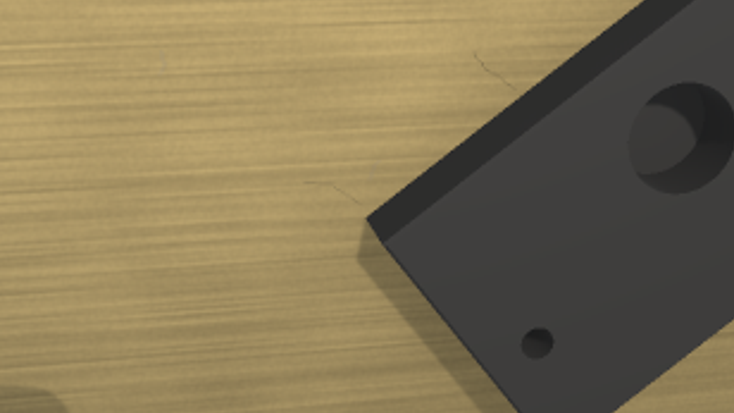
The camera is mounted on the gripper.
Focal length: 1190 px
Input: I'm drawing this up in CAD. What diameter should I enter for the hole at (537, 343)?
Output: 0.5 cm
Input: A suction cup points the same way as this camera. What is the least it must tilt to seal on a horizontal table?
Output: 23°
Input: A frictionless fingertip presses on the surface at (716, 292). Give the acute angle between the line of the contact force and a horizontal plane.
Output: 90°
